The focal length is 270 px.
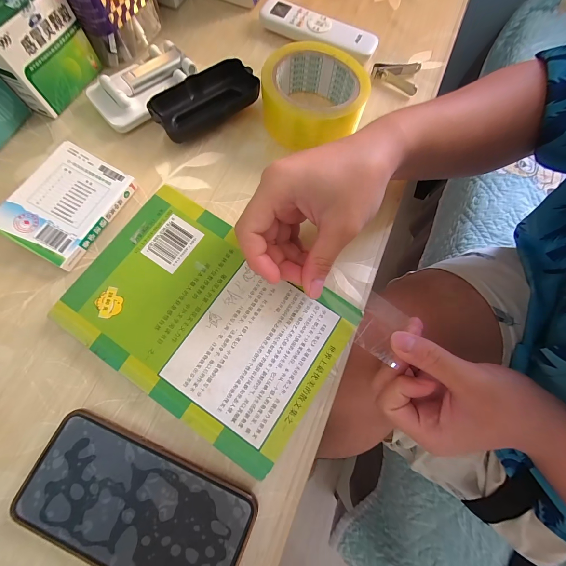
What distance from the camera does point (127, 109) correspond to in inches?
10.72

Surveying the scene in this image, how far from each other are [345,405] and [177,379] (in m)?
0.183

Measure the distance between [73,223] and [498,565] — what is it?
2.189ft

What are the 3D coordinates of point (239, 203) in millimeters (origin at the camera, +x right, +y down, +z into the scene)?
(-42, -78, 269)

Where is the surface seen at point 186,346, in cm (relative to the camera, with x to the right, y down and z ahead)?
(-7.4, 4.9, 21.2)

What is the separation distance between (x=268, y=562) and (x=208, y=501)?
59 mm

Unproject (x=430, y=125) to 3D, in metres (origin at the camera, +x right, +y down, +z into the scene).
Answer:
(0.107, -0.114, 0.197)

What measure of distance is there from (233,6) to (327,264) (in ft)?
1.287

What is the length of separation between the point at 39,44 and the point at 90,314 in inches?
9.94

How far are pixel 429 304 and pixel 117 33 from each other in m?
0.437

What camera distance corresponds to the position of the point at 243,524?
0.184 meters

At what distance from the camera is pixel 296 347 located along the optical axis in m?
0.214

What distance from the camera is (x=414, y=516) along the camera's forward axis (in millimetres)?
409

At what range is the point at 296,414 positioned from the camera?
7.90 inches

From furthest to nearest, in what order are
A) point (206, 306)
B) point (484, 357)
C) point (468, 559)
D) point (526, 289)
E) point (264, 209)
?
point (468, 559), point (526, 289), point (484, 357), point (206, 306), point (264, 209)

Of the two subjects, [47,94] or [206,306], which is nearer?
[206,306]

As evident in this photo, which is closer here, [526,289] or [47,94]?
[47,94]

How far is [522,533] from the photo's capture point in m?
0.321

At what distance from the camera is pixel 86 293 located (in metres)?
0.220

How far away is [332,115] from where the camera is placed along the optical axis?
0.251m

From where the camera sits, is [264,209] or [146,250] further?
[146,250]

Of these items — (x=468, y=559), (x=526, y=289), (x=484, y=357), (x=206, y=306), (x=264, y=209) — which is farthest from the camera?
(x=468, y=559)

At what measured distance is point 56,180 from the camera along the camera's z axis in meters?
0.245
